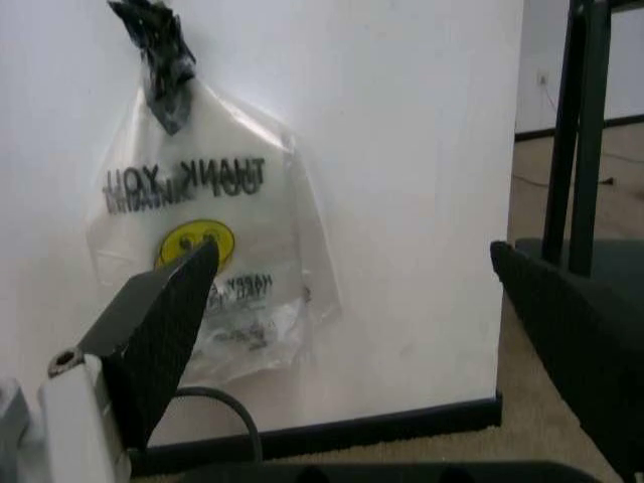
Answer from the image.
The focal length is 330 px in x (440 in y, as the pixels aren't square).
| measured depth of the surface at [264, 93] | 48.3 cm. |
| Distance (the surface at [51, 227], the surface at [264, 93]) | 38.5 cm. |
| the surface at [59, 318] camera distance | 57.0 cm. |
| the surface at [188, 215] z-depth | 49.3 cm. |
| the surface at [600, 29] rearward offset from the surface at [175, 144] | 34.6 cm. |
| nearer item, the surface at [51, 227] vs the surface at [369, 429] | The surface at [51, 227]. |
